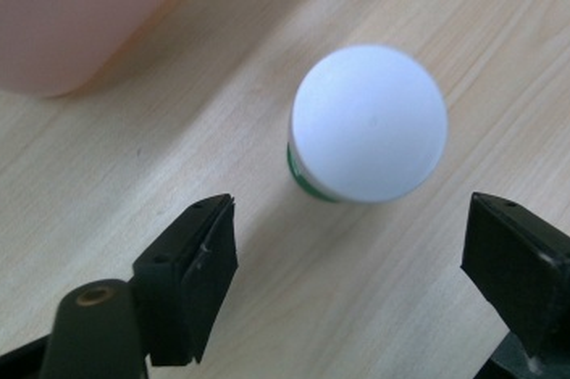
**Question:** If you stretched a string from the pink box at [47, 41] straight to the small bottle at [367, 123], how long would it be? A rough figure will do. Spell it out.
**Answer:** ninety-three millimetres

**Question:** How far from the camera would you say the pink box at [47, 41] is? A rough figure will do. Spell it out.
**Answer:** ninety-nine millimetres

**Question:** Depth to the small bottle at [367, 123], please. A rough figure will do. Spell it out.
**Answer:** eighty-six millimetres

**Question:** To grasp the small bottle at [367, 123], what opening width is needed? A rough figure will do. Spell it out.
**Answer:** forty millimetres

